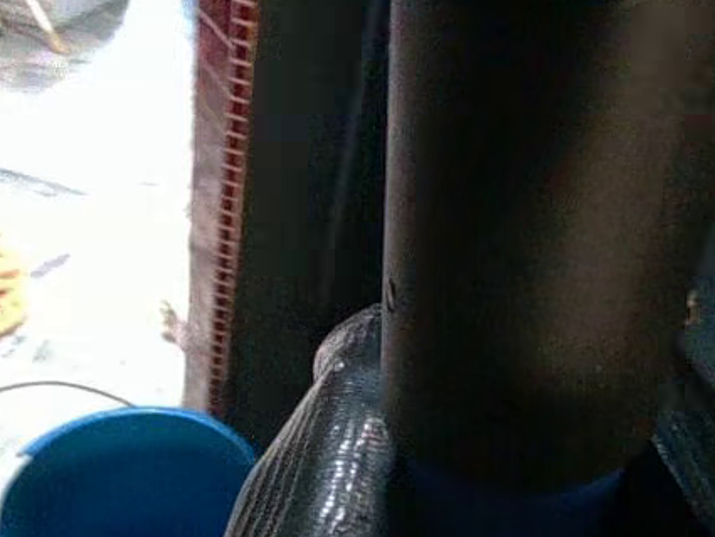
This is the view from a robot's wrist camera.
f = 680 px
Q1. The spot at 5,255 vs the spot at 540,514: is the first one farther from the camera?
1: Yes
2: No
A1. 1

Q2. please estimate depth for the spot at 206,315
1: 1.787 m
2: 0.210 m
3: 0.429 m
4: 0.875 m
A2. 4

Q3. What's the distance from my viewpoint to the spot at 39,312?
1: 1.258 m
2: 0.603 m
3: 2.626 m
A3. 1

